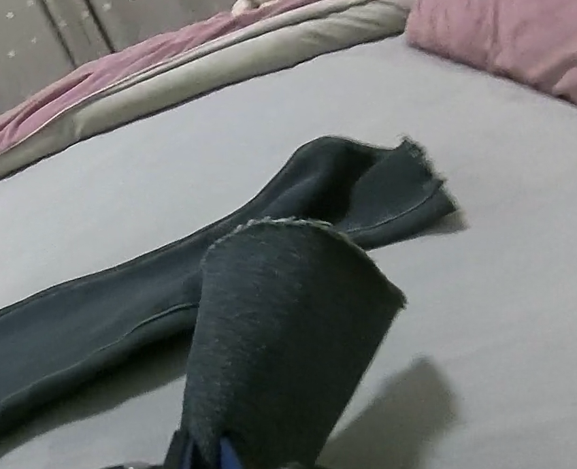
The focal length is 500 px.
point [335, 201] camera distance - 0.437 m.
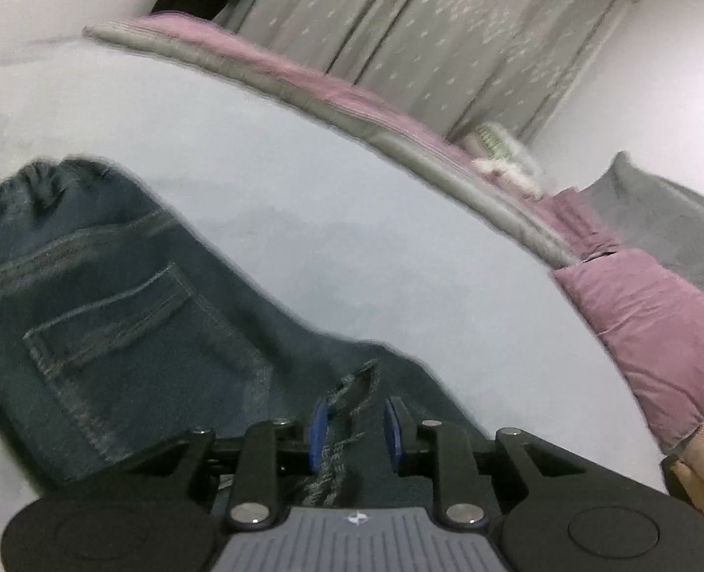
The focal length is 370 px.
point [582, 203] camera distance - 1.350 m.
